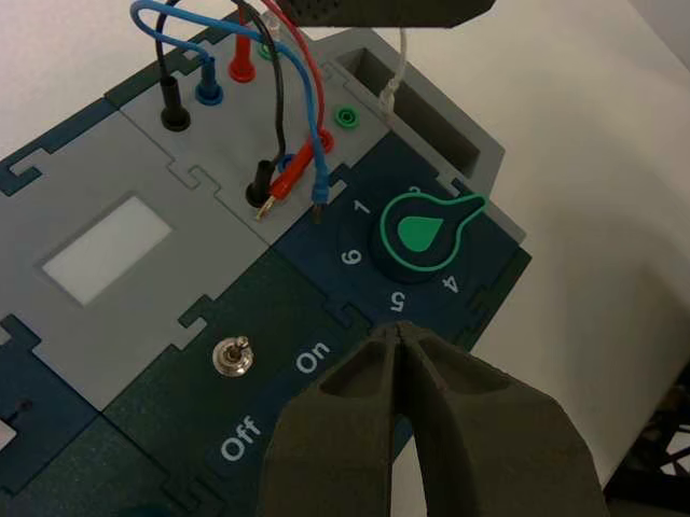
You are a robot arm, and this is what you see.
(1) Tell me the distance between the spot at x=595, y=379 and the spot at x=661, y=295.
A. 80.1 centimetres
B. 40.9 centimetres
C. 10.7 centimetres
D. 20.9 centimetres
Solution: C.
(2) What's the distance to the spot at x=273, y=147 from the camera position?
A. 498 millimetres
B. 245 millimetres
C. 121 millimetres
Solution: B.
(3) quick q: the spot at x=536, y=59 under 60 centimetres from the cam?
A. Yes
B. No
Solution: A.
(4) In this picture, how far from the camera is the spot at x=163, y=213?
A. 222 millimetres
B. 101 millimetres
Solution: A.
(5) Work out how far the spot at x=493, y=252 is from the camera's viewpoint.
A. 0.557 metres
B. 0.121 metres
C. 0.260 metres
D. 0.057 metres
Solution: C.
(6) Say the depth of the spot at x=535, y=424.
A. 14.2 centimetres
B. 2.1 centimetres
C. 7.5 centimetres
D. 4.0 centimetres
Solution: C.
